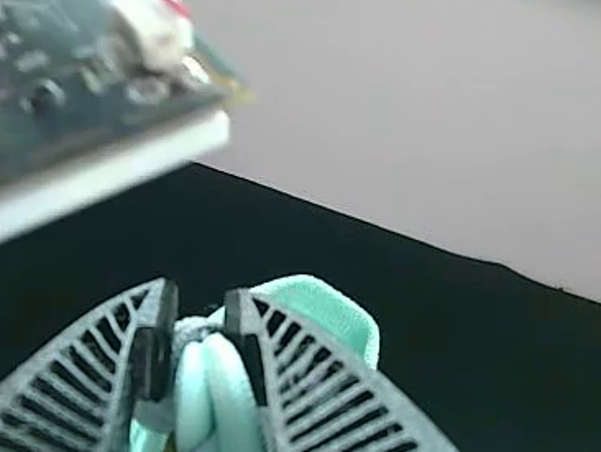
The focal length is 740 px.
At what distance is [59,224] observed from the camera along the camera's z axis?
0.503 m

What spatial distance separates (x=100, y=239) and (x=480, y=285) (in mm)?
271

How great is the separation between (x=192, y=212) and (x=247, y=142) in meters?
0.067

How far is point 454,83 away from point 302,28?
4.02 inches

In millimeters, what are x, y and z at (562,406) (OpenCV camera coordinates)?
(162, 111, 479)

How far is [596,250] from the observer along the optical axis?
0.527 meters

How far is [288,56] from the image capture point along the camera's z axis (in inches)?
19.37

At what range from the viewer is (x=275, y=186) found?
0.571 m

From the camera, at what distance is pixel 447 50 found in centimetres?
45.7

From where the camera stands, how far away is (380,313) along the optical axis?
0.505 meters

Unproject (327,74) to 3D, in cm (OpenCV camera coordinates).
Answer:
(1.8, -10.1, 49.3)

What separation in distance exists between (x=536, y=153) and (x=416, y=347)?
0.484 ft

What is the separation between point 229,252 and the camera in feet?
1.693

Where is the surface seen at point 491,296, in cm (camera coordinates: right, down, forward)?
(13.5, 5.0, 53.9)

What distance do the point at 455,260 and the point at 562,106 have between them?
0.147m

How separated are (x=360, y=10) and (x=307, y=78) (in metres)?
0.064

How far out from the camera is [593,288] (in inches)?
21.55

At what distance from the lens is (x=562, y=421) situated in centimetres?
46.9
